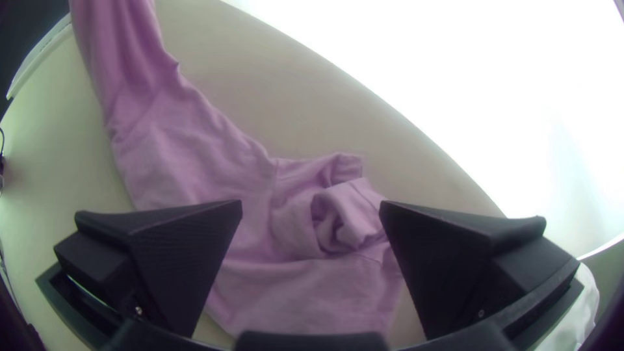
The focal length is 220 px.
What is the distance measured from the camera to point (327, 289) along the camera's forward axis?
15.3cm

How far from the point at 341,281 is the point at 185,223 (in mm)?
139

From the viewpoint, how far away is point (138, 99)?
0.211 m

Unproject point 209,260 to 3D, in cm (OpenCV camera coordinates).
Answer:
(-3.9, 4.2, 7.0)

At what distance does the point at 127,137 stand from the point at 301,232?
21.7cm

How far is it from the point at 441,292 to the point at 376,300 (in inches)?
4.83

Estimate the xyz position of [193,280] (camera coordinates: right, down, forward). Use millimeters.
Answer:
(-40, 45, 58)

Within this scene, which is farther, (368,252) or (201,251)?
(368,252)

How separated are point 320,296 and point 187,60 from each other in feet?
1.057

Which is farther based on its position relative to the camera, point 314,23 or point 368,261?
point 314,23

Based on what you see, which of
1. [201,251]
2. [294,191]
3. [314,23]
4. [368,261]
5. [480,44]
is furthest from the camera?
[314,23]

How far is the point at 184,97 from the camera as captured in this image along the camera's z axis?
22.6cm

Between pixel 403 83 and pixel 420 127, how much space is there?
0.276 feet

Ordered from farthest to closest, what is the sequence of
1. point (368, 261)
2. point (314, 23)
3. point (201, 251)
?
point (314, 23), point (368, 261), point (201, 251)

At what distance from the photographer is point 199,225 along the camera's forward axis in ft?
0.221

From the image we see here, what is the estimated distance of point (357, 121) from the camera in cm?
26.6

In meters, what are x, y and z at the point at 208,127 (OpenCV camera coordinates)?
(-0.110, -0.022, 0.217)

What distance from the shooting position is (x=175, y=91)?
0.740 feet

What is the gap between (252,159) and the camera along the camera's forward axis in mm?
211

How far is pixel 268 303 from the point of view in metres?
0.149

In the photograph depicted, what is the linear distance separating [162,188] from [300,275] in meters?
0.146

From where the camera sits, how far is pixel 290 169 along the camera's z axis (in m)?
0.220
